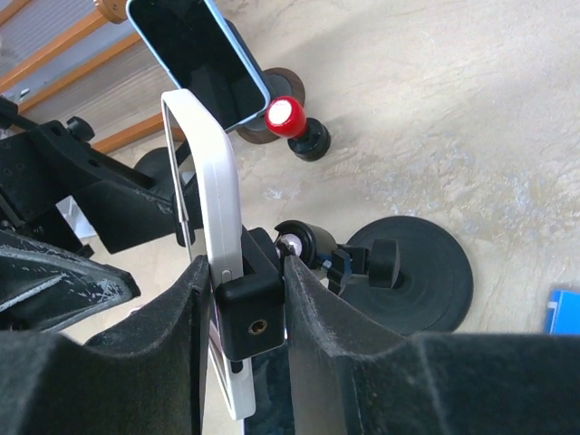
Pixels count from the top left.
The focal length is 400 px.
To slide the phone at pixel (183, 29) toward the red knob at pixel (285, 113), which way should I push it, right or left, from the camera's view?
right

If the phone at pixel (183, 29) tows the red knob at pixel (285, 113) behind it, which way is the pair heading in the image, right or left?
left

